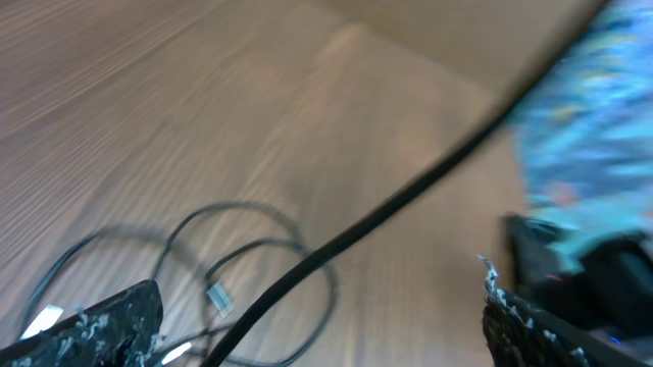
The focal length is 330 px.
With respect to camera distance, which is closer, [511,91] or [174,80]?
[174,80]

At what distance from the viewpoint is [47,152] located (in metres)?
0.323

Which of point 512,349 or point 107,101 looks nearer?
point 512,349

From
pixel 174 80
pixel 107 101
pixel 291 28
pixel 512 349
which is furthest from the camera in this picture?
pixel 291 28

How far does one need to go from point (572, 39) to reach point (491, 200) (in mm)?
448

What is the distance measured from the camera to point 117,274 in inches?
11.04

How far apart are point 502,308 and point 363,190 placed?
35.6cm

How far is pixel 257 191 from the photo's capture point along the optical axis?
0.381 meters

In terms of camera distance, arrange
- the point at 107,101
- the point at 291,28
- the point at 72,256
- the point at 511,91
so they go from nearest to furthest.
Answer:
the point at 72,256
the point at 107,101
the point at 291,28
the point at 511,91

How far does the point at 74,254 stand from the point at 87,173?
0.283ft

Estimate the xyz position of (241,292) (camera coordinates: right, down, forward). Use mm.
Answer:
(-80, 101, 308)

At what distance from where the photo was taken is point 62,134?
1.114ft

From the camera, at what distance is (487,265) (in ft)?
1.432

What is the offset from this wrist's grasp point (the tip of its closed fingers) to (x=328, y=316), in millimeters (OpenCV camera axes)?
(1, 95, 227)

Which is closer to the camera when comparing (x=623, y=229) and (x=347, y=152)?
(x=347, y=152)

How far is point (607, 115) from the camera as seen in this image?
2.567 feet

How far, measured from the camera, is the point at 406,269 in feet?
1.274

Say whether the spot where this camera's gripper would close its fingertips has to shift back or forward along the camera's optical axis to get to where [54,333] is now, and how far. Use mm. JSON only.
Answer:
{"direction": "back", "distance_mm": 33}

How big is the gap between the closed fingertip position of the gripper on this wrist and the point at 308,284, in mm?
250

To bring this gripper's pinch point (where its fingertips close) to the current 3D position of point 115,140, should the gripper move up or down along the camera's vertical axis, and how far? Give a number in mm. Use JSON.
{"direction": "up", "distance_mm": 81}

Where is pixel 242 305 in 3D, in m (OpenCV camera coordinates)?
(-0.078, 0.111, 0.301)

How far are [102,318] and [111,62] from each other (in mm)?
458

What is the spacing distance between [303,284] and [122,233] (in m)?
0.175

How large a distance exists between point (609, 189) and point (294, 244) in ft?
3.260

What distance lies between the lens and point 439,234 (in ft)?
1.445

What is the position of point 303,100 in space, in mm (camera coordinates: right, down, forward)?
(-37, -129, 513)

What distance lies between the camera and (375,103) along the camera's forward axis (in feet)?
1.902
